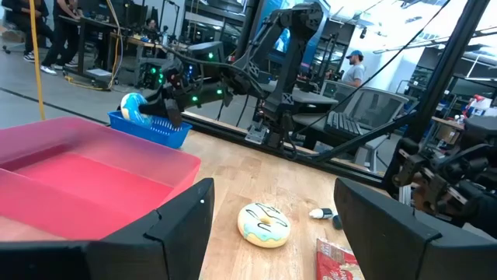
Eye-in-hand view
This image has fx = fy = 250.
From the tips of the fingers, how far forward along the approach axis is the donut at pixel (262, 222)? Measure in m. 0.216
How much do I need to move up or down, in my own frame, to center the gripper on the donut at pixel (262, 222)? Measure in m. down: 0.183
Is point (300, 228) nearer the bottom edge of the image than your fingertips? yes
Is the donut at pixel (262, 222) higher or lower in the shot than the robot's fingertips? lower
